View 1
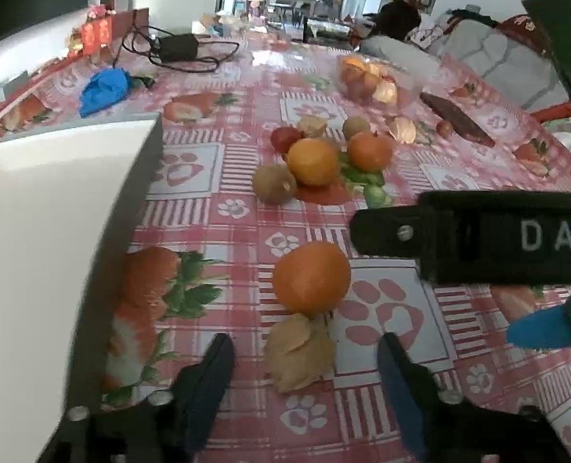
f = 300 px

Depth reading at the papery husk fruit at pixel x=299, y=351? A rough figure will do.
114 millimetres

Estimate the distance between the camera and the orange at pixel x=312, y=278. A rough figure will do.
121 millimetres

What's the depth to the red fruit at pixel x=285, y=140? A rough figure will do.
228 millimetres

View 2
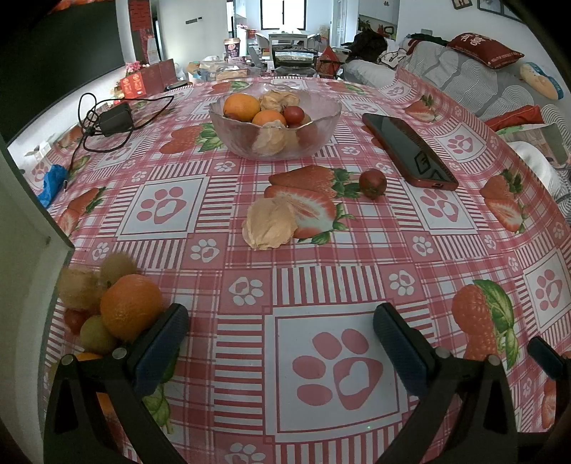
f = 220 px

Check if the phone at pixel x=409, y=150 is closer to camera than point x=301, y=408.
No

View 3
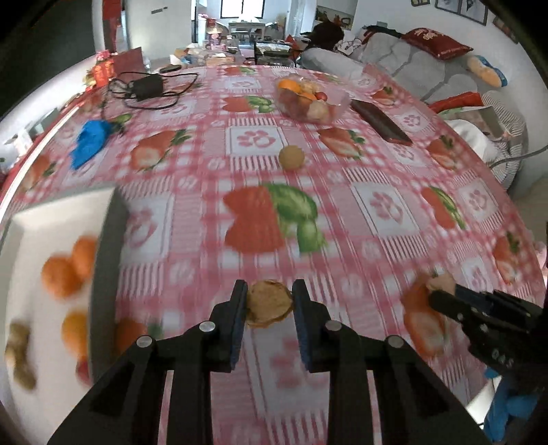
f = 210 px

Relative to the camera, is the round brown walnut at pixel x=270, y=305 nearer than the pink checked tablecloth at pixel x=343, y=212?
Yes

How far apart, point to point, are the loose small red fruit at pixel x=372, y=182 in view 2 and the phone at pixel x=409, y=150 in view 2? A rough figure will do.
113 millimetres

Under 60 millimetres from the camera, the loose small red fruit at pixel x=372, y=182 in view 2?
No

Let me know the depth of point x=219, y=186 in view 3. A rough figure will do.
193 millimetres

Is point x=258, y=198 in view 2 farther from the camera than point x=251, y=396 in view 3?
Yes

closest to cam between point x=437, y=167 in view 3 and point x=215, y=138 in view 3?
Point x=215, y=138 in view 3

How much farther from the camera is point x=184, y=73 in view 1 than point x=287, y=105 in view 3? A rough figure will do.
108 millimetres

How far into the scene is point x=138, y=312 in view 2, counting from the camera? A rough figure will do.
84 millimetres

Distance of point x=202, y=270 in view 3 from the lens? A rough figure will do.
147 millimetres

